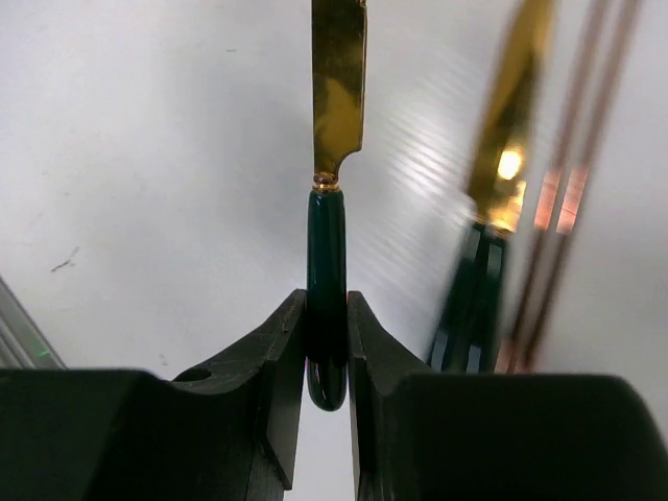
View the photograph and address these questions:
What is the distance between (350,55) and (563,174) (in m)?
0.122

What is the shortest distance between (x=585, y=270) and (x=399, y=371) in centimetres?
13.8

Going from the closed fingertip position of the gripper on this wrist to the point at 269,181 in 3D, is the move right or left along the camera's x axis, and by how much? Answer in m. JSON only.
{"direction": "left", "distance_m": 0.037}

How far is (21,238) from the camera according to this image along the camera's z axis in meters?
0.347

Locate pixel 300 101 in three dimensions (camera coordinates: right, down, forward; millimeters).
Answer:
(-24, -82, 230)

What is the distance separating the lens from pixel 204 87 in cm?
25.8

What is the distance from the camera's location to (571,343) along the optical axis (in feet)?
0.592

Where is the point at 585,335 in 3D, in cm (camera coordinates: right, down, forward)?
(10.6, 3.9, 17.8)

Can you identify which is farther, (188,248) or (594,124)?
(188,248)

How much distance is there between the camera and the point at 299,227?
234 mm

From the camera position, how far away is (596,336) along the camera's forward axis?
0.579 feet

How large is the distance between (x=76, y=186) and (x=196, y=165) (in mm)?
123

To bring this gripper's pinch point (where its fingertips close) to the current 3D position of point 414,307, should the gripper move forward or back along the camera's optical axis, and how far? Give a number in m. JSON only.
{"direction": "forward", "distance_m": 0.059}

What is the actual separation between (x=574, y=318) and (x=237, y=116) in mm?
212

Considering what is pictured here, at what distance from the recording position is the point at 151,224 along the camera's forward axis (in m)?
0.282

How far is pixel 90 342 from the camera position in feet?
1.034

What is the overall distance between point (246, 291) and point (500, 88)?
0.581 feet

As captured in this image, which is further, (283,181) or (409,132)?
(283,181)

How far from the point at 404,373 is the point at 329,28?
8.4 centimetres

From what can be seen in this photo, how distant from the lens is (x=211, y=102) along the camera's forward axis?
256 mm

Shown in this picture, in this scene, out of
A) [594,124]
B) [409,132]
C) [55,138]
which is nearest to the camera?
[594,124]

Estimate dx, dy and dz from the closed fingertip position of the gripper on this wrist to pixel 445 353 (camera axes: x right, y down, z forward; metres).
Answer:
(0.055, 0.032, 0.048)

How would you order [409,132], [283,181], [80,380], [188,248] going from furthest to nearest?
1. [188,248]
2. [283,181]
3. [409,132]
4. [80,380]

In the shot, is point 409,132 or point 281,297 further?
point 281,297

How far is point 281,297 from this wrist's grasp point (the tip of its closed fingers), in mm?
97

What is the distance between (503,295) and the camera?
0.625 feet

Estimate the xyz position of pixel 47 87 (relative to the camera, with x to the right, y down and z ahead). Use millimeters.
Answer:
(-236, -128, 323)
